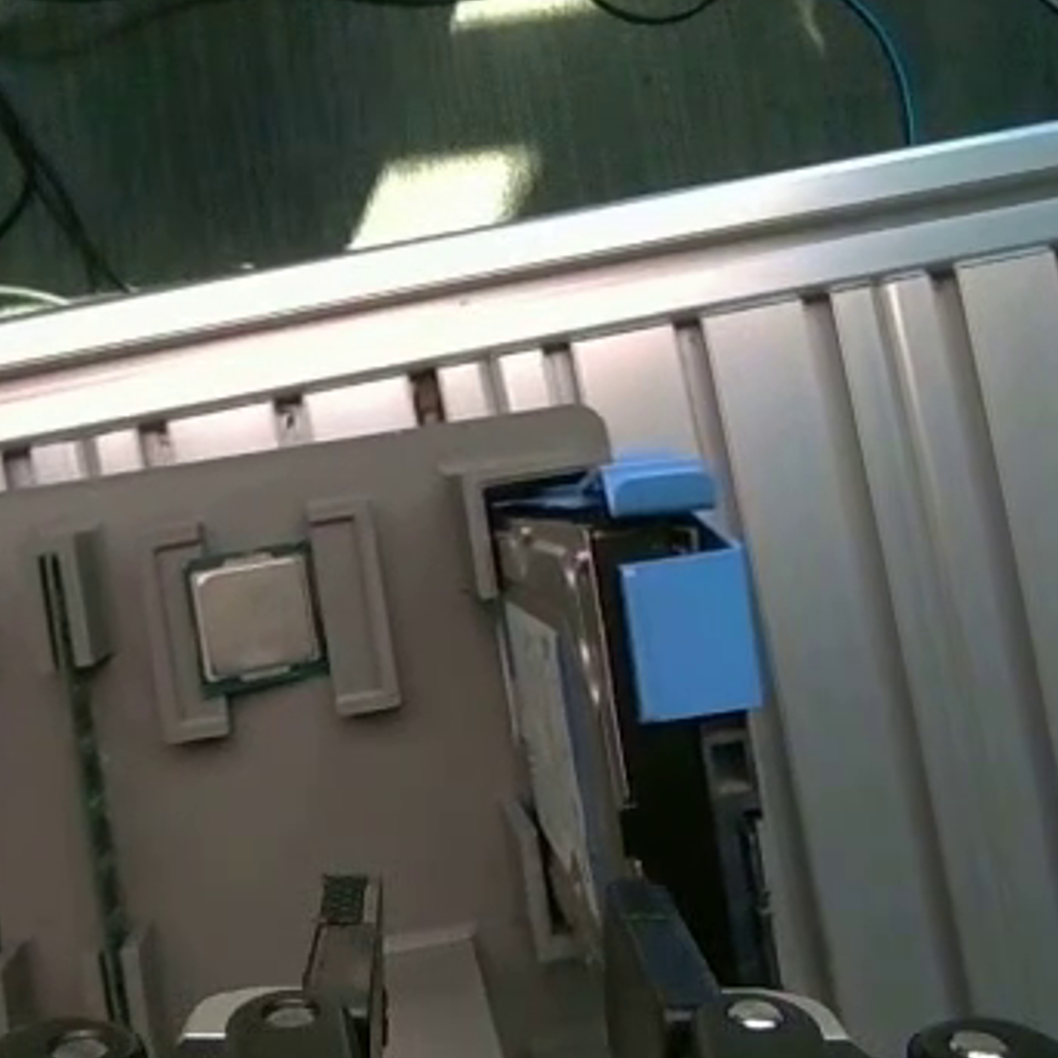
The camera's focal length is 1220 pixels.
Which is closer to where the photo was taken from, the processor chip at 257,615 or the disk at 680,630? The disk.
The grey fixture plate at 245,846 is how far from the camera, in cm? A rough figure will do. 34 centimeters.
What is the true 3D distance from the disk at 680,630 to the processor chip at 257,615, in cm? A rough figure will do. 16 centimeters.
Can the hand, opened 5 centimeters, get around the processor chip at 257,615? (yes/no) Yes.
